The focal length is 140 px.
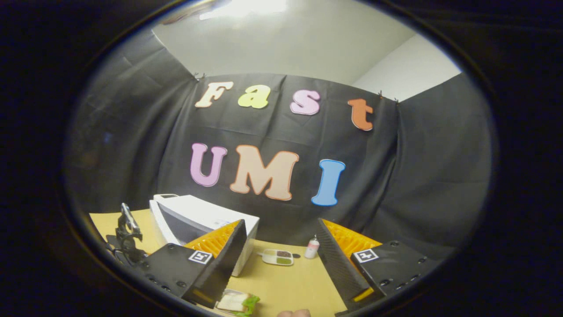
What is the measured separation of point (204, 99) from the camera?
0.873 m

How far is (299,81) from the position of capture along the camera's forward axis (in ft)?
2.866

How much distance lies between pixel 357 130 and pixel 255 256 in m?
1.003

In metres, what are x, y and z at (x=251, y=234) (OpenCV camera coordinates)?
(-0.121, 0.328, 0.479)

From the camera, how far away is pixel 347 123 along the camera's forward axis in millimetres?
794

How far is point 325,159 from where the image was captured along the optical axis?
77.3 cm

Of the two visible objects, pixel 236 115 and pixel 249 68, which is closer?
pixel 236 115

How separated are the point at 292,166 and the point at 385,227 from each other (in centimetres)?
73.4

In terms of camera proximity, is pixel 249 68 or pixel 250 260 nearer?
pixel 250 260

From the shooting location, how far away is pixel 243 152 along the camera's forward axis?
2.614ft

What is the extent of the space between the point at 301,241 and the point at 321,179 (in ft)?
1.450

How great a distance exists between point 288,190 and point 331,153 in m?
0.337

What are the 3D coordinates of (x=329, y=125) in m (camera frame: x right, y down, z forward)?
(0.287, -0.250, 0.800)

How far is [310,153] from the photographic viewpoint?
2.562ft

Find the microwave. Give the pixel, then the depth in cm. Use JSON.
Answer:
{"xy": [206, 218], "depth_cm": 43.6}

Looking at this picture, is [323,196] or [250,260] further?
[323,196]

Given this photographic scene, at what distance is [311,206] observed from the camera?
74.5 centimetres

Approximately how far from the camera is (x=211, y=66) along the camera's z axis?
157.1 centimetres
